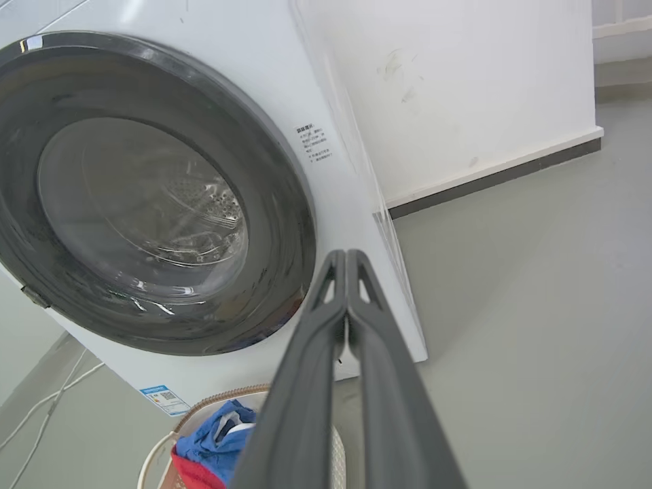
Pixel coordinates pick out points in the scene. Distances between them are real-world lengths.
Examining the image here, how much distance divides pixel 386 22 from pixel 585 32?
518mm

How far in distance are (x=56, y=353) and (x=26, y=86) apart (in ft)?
4.19

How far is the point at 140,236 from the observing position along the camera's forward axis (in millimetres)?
555

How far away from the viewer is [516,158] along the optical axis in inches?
38.77

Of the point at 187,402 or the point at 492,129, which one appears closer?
the point at 187,402

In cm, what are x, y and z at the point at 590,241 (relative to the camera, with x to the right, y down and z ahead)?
(59.4, -0.7, 72.1)

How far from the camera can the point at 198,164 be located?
0.46 metres

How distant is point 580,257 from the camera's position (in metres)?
0.70

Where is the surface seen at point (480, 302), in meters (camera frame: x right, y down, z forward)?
(0.337, 0.127, 0.720)

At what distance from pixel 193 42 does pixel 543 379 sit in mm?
695

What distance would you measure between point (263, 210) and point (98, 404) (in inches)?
37.95

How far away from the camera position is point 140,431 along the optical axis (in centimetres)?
83.1

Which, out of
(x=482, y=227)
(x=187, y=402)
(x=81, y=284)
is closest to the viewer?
(x=81, y=284)

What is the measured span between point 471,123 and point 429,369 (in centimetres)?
69.3

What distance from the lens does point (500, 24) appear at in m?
0.81

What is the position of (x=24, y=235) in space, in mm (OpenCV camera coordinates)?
(-436, -13, 490)

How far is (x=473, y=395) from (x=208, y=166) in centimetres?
56.8

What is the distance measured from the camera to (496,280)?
0.75m

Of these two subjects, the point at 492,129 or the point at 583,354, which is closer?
the point at 583,354

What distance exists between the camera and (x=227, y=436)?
514 mm

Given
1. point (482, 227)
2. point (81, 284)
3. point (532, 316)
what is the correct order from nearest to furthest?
point (81, 284) < point (532, 316) < point (482, 227)

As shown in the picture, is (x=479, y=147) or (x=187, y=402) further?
(x=479, y=147)

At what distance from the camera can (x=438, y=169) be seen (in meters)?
1.01
